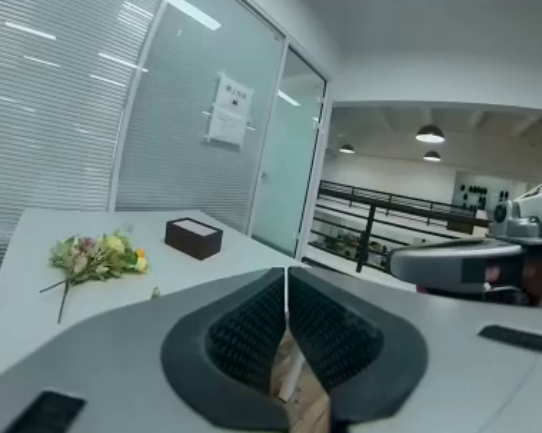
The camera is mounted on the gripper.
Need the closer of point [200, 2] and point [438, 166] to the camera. Point [200, 2]
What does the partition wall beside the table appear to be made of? Glass panels
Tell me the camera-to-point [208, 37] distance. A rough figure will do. Approx. 109 centimeters
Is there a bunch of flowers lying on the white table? Yes, there is.
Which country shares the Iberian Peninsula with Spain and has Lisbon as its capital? Portugal shares the Iberian Peninsula with Spain and has Lisbon as its capital.
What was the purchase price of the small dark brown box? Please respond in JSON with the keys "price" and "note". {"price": null, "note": "The price cannot be determined from the photo."}
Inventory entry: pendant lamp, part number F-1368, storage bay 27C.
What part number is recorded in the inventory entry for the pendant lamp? F-1368
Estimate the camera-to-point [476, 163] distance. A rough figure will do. Approx. 371 centimeters
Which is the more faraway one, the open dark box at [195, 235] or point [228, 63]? Point [228, 63]
